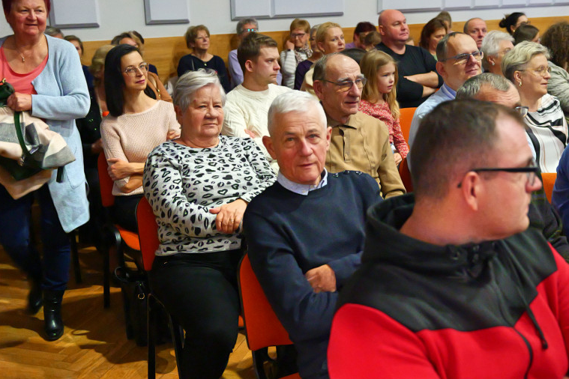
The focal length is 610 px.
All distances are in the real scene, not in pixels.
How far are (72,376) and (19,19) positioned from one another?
1.56 meters

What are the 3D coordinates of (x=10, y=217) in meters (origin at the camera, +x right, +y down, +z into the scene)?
(-1.27, 0.13, 2.90)

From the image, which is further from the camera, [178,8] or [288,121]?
[178,8]

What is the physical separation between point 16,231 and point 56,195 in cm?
26

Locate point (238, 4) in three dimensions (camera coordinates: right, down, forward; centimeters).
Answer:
(-47, -187, 616)

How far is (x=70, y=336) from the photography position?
3.00 meters

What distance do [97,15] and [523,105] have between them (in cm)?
397

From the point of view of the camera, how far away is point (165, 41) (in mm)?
5936

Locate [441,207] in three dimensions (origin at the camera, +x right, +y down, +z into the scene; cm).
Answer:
(28, 3, 109)

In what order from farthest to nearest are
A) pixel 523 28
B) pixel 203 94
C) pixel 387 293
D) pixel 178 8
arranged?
pixel 178 8 > pixel 523 28 > pixel 203 94 > pixel 387 293

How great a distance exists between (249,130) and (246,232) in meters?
1.70

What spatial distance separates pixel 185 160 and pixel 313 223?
2.62 feet

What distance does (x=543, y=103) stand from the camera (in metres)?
3.25

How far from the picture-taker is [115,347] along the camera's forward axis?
289 centimetres

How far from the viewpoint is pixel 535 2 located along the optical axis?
789 cm

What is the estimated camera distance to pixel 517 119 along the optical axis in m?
1.10

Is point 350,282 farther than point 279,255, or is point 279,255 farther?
point 279,255

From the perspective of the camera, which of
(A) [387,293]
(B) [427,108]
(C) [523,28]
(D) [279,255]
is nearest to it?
(A) [387,293]

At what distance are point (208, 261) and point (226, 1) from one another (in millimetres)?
4381

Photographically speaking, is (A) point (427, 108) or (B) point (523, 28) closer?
(A) point (427, 108)

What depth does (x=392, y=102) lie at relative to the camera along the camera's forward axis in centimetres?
356

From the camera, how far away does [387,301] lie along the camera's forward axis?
1.04m

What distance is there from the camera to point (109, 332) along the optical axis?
3.02 m
